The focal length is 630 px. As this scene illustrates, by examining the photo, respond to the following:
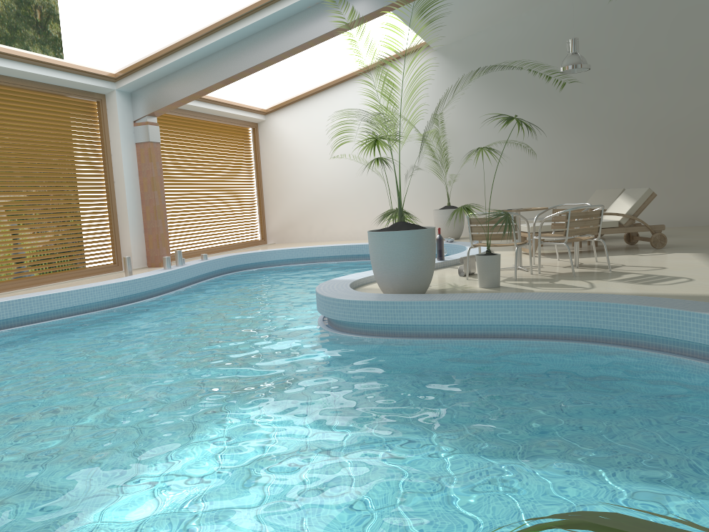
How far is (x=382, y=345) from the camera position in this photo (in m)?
5.27

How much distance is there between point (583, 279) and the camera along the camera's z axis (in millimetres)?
6441

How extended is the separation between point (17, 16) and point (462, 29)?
14416 millimetres

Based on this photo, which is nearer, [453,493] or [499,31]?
[453,493]

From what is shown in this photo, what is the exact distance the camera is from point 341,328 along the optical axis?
594 centimetres

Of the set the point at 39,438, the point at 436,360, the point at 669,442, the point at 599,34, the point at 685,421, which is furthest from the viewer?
the point at 599,34

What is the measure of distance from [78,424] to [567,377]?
3.01 m

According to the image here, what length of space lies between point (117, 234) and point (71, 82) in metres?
2.58

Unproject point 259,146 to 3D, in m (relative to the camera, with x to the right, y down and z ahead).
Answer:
(-2.37, -2.95, 15.71)

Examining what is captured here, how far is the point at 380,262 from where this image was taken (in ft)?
19.6

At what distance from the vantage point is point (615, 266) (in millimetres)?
7331

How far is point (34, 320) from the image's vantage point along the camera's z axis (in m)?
7.53

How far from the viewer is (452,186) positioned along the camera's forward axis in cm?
1422

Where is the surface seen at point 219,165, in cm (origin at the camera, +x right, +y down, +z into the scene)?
(-309, -229, 1441)

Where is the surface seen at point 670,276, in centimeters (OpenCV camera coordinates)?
(313, 10, 631)

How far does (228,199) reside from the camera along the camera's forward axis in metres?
14.7

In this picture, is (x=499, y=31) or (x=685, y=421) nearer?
(x=685, y=421)

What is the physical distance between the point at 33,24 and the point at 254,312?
17.6 m

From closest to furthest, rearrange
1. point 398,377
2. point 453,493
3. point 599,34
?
point 453,493 < point 398,377 < point 599,34

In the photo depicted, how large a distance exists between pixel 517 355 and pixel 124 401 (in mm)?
2758

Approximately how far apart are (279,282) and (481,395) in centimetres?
656

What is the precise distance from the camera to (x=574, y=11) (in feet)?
42.5

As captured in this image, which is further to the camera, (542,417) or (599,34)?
(599,34)
